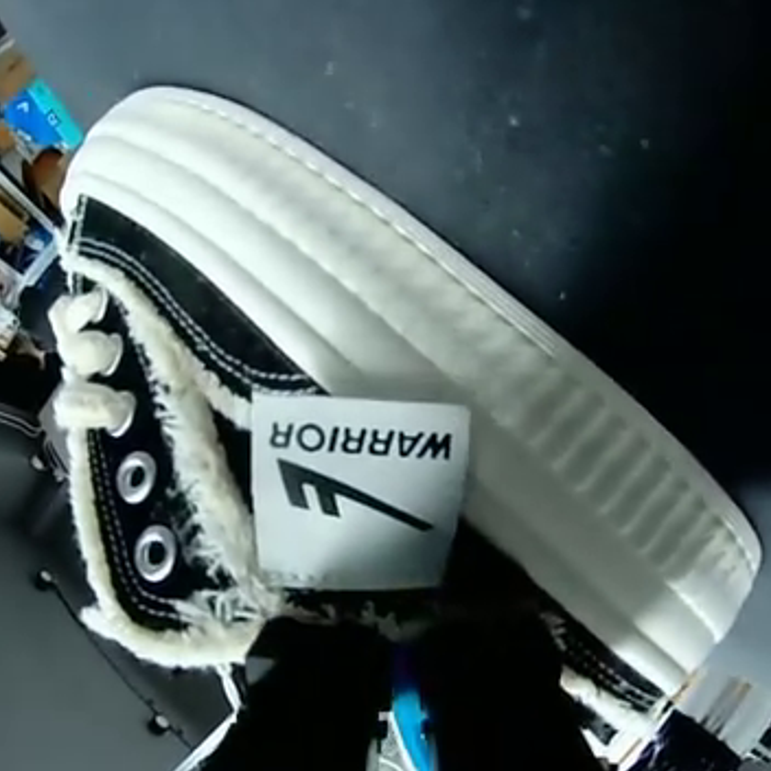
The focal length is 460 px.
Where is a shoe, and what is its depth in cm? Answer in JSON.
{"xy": [233, 263], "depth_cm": 8.4}
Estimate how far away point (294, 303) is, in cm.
8.2
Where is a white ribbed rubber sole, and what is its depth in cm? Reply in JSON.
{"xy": [583, 489], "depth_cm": 7.4}
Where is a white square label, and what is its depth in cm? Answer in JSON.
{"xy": [355, 478], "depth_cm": 7.8}
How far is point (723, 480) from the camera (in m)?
0.076
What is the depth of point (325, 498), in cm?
7.9
